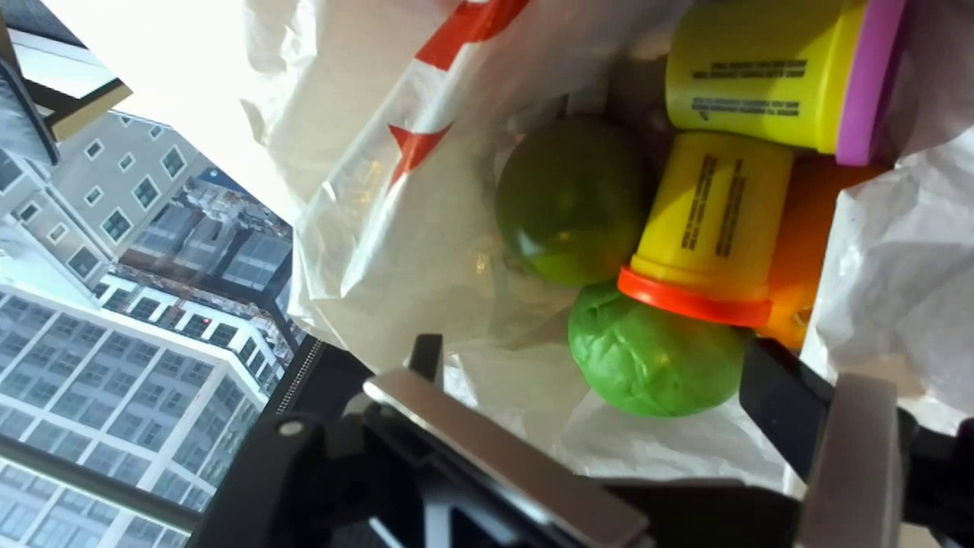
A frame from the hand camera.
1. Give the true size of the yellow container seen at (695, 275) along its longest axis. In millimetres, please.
That's around 57 millimetres.
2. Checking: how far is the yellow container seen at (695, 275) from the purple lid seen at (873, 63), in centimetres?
~7.2 centimetres
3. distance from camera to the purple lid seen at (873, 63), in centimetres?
About 13.2 centimetres.
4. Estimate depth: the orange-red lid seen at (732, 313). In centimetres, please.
The orange-red lid seen at (732, 313) sits about 17.7 centimetres away.
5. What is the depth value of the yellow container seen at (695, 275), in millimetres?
About 177 millimetres from the camera.
